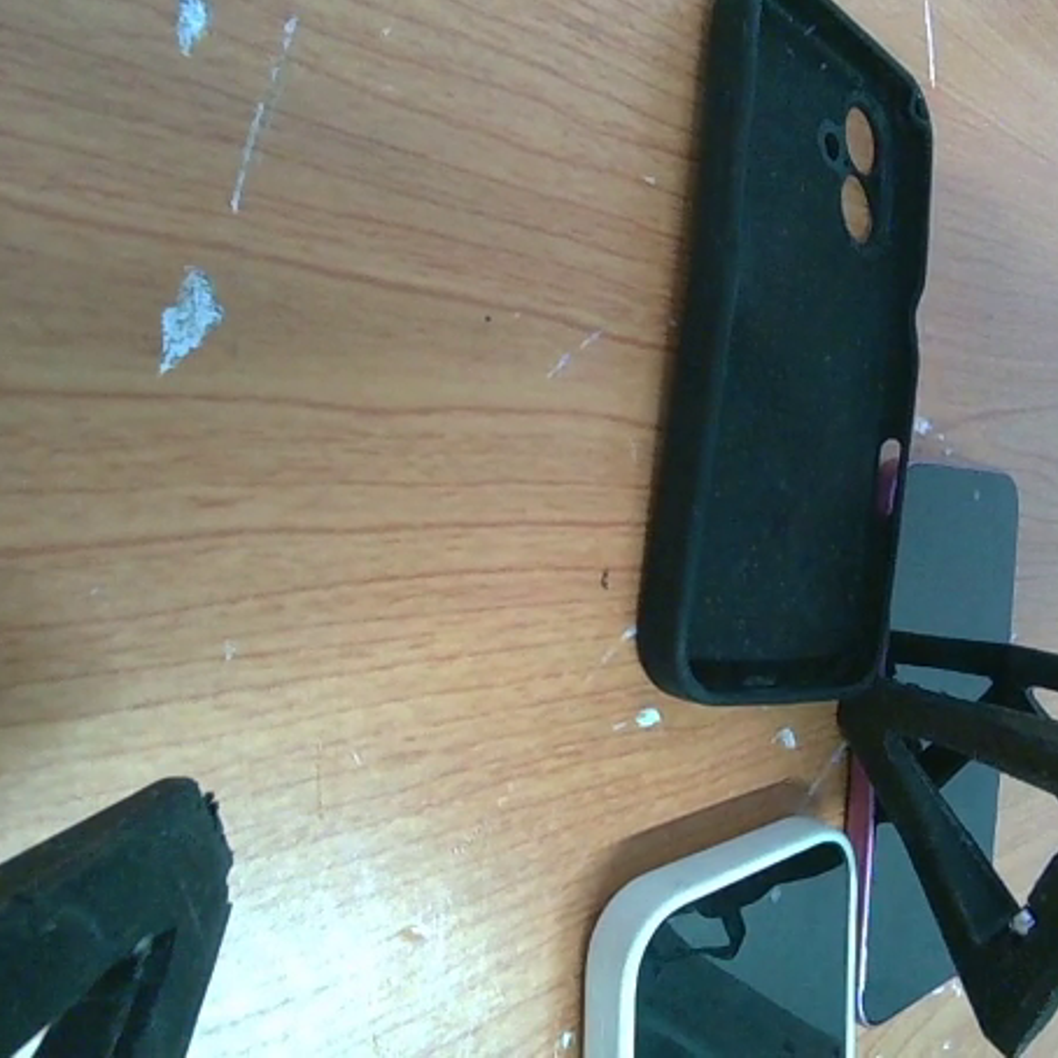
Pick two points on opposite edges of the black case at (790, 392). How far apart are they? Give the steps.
Real span ≈ 15.1 cm
Edges: (752, 703), (837, 9)
Span in the image = √((837 − 752)² + (703 − 9)²) = 699 px
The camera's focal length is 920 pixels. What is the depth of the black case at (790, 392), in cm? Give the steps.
Depth = focal length × real span ÷ span in the image = 920 × 15.1 ÷ 699 = 19.9 cm
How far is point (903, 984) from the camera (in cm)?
24.5
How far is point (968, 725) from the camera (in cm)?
19.7
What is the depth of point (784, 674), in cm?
20.1
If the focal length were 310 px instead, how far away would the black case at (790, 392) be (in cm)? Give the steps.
Depth = focal length × real span ÷ span in the image = 310 × 15.1 ÷ 699 = 6.7 cm
